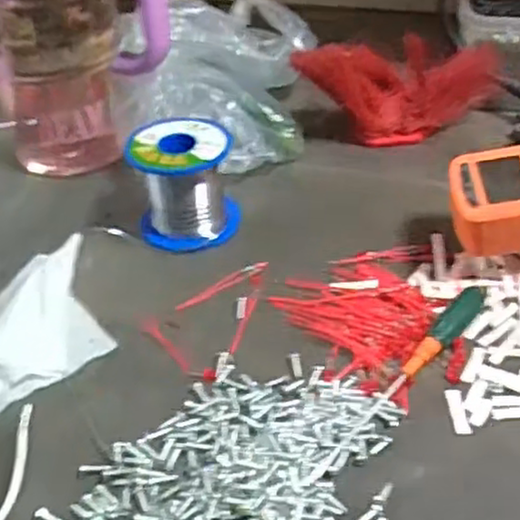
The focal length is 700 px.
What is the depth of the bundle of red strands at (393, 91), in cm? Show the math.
Endpoints: (302, 74), (494, 49)
Physical span ~ 15.5 cm
Span in the image = sqrt((494 - 302)**2 + (74 - 49)**2) = 194 px
Depth = focal length * physical span / span in the image = 700 * 15.5 / 194 = 55.9 cm
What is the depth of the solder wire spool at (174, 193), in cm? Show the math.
Endpoints: (181, 117), (181, 252)
Physical span ~ 8.8 cm
Span in the image = 252 - 117 = 135 px
Depth = focal length * physical span / span in the image = 700 * 8.8 / 135 = 45.6 cm
